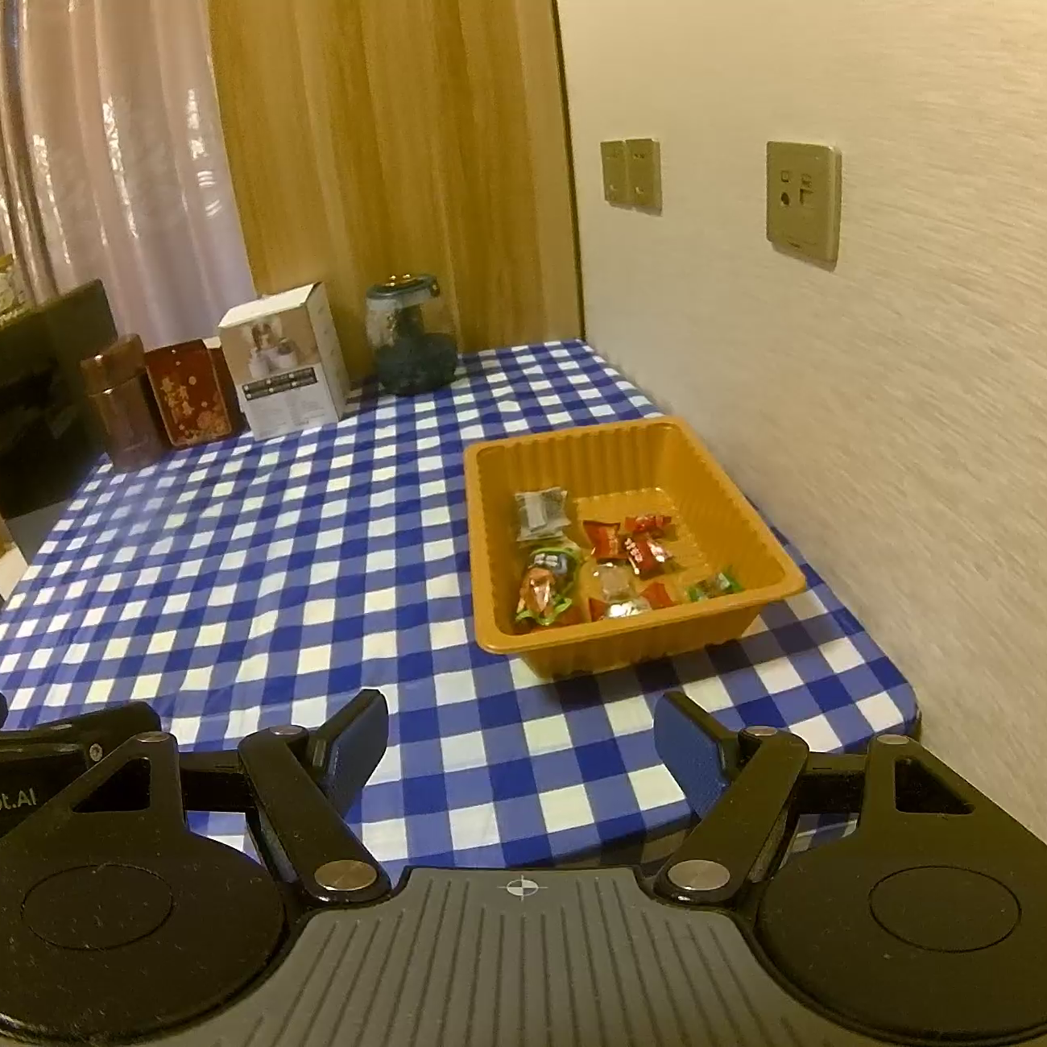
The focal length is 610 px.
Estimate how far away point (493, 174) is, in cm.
77.5
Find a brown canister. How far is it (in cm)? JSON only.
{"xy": [117, 386], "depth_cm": 71.9}
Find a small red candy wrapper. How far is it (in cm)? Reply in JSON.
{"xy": [605, 540], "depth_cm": 50.1}
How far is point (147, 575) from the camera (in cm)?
57.2
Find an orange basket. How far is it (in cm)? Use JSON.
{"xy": [618, 470], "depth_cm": 57.6}
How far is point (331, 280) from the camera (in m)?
0.82
